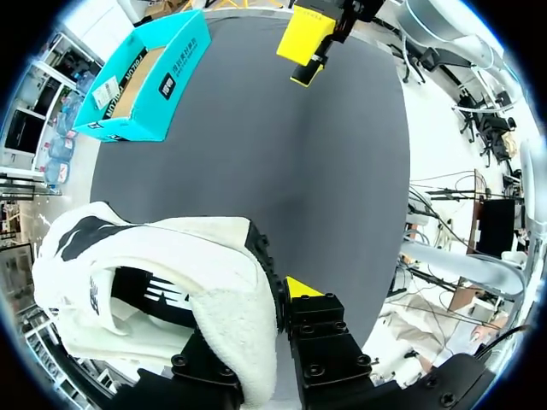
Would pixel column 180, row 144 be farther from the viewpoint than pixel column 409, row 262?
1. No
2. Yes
1
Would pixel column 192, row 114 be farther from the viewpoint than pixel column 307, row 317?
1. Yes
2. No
1
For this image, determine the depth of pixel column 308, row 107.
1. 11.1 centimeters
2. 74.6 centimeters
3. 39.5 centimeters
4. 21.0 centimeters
3
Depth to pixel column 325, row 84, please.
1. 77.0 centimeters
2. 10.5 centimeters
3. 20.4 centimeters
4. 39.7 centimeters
4
